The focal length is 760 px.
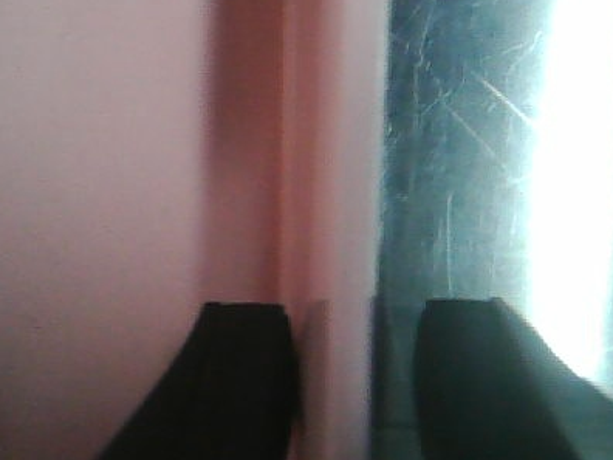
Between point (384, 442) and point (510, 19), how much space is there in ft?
0.354

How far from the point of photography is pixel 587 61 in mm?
185

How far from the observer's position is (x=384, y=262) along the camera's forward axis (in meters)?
0.186

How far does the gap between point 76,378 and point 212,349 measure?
0.283ft

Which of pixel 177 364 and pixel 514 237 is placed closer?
pixel 177 364

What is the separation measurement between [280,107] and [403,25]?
0.138ft

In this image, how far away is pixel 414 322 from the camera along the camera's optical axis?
0.608ft

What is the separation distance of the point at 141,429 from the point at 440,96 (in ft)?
0.424

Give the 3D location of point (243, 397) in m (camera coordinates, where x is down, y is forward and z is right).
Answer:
(0.018, 0.086, -0.007)

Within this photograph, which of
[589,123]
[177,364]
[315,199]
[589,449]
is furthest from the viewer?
[589,123]

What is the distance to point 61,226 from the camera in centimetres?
16.8

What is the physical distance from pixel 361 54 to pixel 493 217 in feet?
0.168

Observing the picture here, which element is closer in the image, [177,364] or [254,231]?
[177,364]

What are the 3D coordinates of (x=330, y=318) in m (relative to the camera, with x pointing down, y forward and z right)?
(0.012, 0.110, 0.003)

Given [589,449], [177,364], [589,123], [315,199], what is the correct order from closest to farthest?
[589,449] < [177,364] < [315,199] < [589,123]

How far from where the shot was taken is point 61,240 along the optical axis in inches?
6.64

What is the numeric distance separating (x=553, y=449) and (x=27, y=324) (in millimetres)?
127

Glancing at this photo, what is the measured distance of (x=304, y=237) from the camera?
16.4 cm

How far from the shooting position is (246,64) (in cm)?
17.1

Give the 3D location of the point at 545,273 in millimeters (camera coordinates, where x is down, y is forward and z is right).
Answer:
(11, 184, 58)

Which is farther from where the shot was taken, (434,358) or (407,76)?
(407,76)

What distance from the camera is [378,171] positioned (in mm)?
186

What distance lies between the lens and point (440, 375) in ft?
0.289
